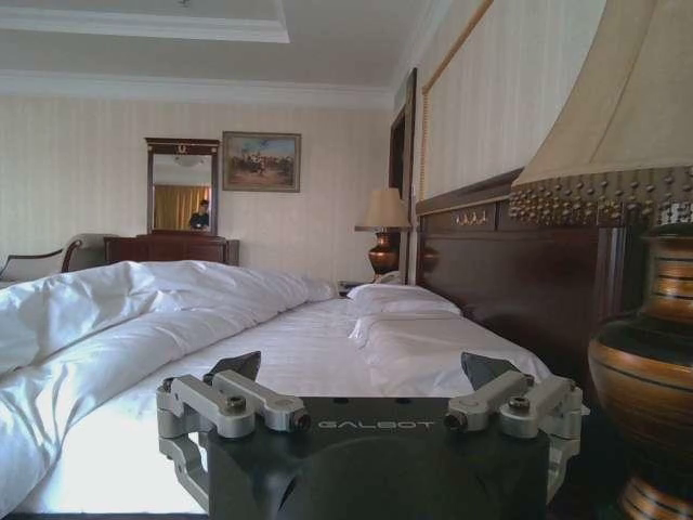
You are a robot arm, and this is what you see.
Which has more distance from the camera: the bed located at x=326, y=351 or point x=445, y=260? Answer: point x=445, y=260
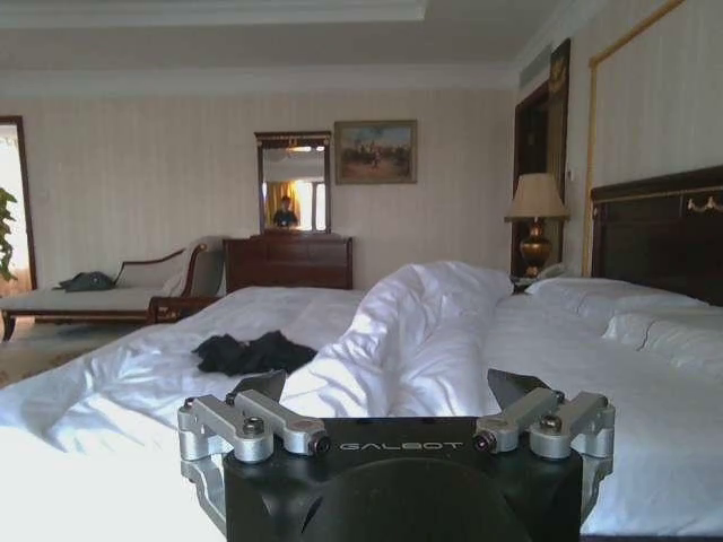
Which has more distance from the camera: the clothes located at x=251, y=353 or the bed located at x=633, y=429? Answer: clothes
